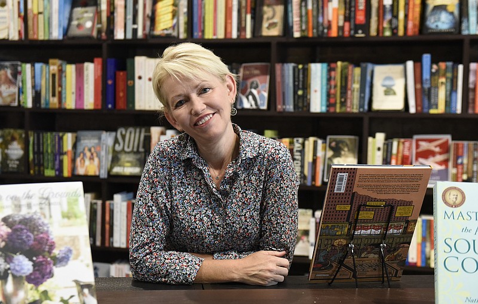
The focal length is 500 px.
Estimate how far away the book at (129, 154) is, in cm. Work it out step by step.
Opposite edges: (129, 126), (129, 175)
Physical size ≈ 29.4 cm
Size in the image = 175 - 126 = 49 px
Depth = focal length · physical size / size in the image = 500 · 29.4 / 49 = 300.0 cm
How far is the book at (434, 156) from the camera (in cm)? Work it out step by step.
Opposite edges: (431, 134), (431, 184)
Physical size ≈ 27.2 cm
Size in the image = 184 - 134 = 50 px
Depth = focal length · physical size / size in the image = 500 · 27.2 / 50 = 272.0 cm
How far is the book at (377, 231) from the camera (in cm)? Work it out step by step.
Opposite edges: (309, 280), (431, 168)
Physical size ≈ 41.3 cm
Size in the image = √((431 - 309)² + (280 - 168)²) = 166 px
Depth = focal length · physical size / size in the image = 500 · 41.3 / 166 = 124.4 cm
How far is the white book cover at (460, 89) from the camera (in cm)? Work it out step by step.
Opposite edges: (460, 64), (458, 114)
Physical size ≈ 26.1 cm
Size in the image = √((460 - 458)² + (114 - 64)²) = 50 px
Depth = focal length · physical size / size in the image = 500 · 26.1 / 50 = 261.0 cm
